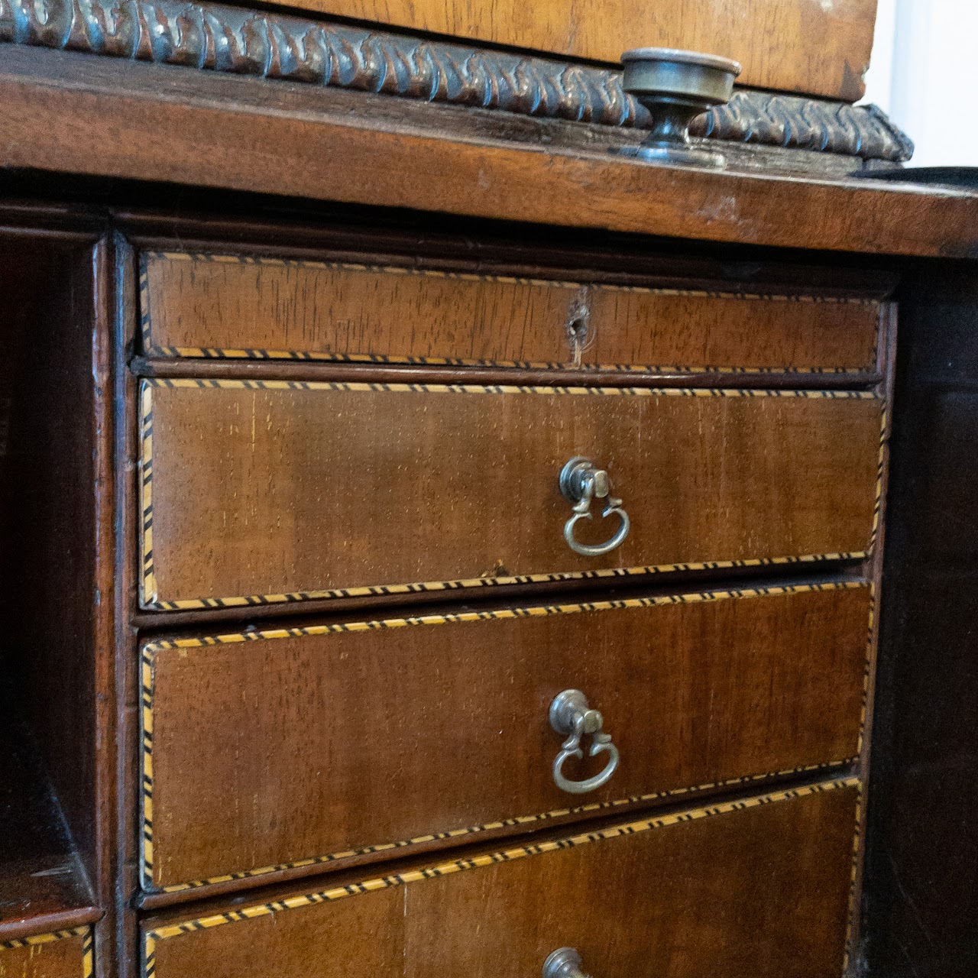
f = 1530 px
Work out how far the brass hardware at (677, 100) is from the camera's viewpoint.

Seen from the camera, the brass hardware at (677, 100) lies at a depth of 55.0 cm.

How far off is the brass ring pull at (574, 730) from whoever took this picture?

Along the camera's viewing axis, the brass ring pull at (574, 730) is 54.7 cm out.

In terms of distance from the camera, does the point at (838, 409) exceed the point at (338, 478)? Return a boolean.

true

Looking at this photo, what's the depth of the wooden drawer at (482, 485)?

The wooden drawer at (482, 485) appears at a camera distance of 53.5 cm.

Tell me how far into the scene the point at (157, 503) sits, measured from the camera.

In this image, the depth of the point at (157, 503) is roughly 49.0 cm.

